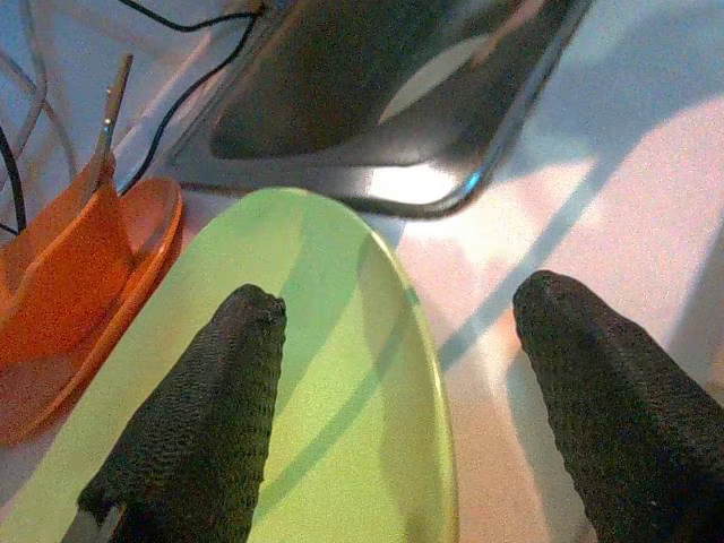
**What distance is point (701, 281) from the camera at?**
Maybe 10.7 centimeters.

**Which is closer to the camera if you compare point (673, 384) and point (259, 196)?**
That would be point (673, 384).

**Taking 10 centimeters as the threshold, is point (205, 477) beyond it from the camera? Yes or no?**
no

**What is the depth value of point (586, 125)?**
14.6 centimeters, roughly.

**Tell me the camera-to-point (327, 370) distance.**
Around 15.0 centimeters.

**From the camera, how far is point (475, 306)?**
Depth: 13.4 centimeters.

